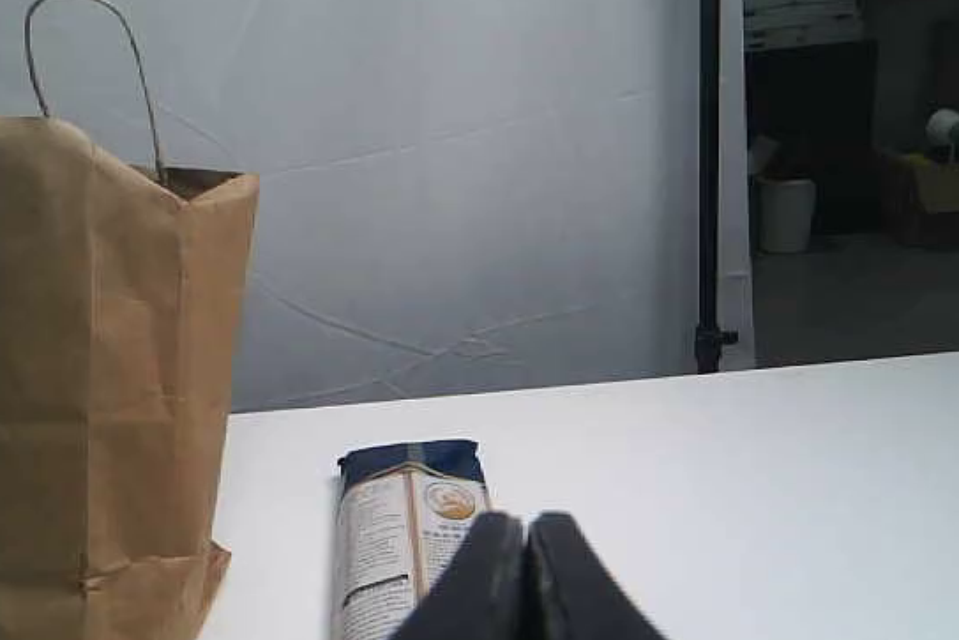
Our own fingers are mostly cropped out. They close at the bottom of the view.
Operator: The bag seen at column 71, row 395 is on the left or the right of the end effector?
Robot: Left, as far as I can tell.
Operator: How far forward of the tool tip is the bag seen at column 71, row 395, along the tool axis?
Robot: Around 25.4 cm forward.
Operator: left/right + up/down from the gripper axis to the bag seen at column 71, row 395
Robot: You'd move 18.9 cm left and 6.7 cm down.
